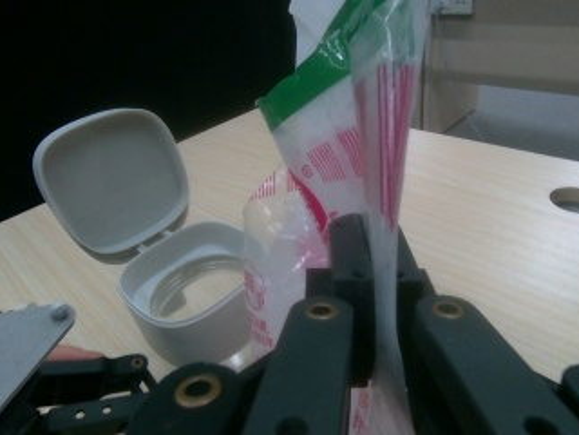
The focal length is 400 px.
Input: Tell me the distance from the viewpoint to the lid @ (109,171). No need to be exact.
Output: about 213 millimeters
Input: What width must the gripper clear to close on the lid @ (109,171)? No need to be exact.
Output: about 73 millimeters
